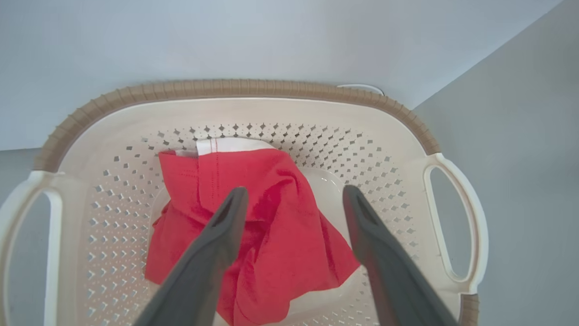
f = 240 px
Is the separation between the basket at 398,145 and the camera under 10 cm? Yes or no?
no
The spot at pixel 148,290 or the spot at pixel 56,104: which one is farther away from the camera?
Ranking the spot at pixel 148,290 and the spot at pixel 56,104 by depth, the farther comes out as the spot at pixel 148,290.
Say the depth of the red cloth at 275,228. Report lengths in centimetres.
The picture puts the red cloth at 275,228 at a depth of 22.5 cm.
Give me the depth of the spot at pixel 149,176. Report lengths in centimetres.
The range from the camera to the spot at pixel 149,176 is 25.9 cm.
